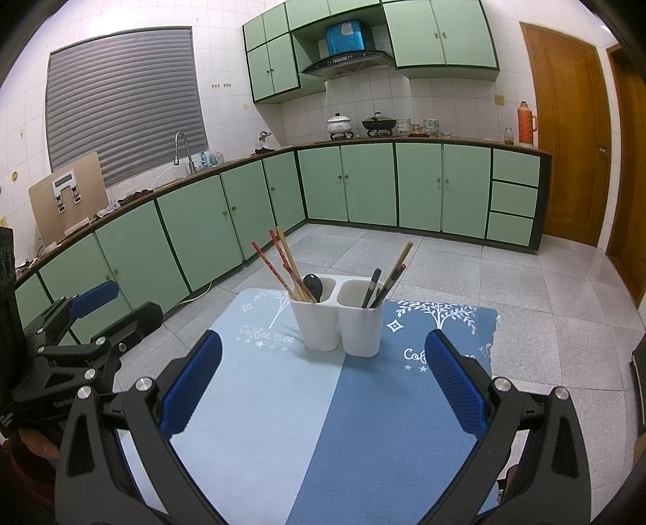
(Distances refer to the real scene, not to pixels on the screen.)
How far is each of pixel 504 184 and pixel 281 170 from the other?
70.15 inches

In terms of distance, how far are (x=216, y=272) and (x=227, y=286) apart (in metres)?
0.126

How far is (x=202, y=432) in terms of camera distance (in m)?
0.296

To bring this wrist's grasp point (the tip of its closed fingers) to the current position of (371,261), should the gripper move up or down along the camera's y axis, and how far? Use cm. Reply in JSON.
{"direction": "up", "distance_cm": 5.5}

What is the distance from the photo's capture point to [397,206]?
188.3 centimetres

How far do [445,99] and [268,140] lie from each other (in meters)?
1.854

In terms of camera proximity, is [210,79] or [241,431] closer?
[241,431]

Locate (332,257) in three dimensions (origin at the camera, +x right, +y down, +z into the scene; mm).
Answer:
(63, -45, 1784)

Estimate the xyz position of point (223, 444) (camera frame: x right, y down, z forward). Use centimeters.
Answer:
(-15.3, 27.4, 28.0)

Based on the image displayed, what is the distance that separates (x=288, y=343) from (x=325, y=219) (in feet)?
6.479

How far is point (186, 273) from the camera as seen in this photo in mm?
1454

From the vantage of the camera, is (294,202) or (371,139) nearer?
(371,139)

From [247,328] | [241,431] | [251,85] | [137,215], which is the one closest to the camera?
[241,431]

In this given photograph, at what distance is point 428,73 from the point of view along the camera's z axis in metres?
1.404

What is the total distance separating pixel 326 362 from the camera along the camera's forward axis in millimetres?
411

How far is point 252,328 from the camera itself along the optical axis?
511mm

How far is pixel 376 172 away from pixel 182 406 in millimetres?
1976

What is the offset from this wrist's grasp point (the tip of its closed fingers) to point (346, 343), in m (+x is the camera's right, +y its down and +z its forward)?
(0.037, 0.100, 0.281)

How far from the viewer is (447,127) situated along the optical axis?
5.695 ft

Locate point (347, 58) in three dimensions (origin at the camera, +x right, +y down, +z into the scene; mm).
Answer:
(189, -1640, 1468)

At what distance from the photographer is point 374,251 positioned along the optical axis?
178.9 cm

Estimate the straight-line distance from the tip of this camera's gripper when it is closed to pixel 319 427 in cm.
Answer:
26.6

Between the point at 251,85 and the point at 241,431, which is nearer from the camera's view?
the point at 241,431

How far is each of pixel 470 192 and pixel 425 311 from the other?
144.2 centimetres

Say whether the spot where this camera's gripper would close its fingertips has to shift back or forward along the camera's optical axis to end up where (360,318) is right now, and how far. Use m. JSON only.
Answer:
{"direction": "forward", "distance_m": 0.227}

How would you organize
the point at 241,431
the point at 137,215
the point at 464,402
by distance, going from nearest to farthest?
1. the point at 464,402
2. the point at 241,431
3. the point at 137,215

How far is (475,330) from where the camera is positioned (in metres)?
0.406
